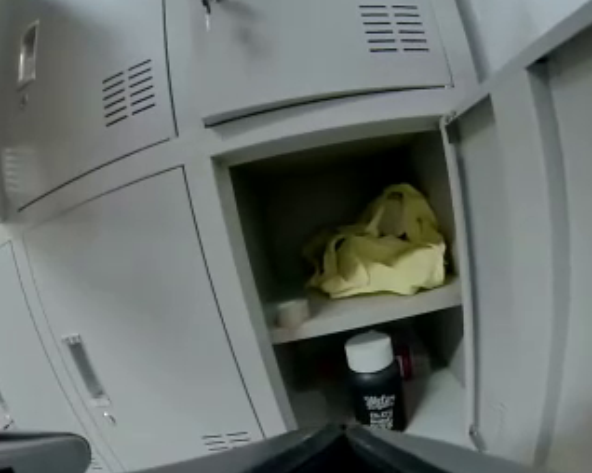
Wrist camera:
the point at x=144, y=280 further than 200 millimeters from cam yes
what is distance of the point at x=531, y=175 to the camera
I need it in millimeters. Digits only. 148
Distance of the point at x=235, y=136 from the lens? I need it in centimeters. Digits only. 28.2
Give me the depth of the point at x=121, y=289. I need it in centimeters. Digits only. 30.3
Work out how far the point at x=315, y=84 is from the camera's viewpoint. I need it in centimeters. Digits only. 26.4
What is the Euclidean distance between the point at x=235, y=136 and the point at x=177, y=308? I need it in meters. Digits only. 0.189
